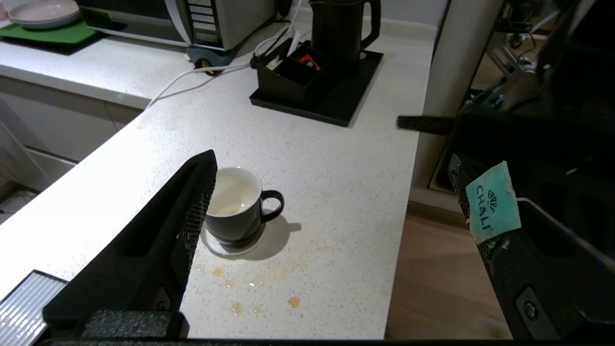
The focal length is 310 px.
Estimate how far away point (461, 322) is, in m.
1.193
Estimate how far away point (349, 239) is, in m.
0.483
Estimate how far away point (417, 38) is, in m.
0.994
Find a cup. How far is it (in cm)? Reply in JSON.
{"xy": [236, 217], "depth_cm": 39.9}
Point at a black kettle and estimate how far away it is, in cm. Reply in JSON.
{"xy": [334, 39], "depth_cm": 73.3}
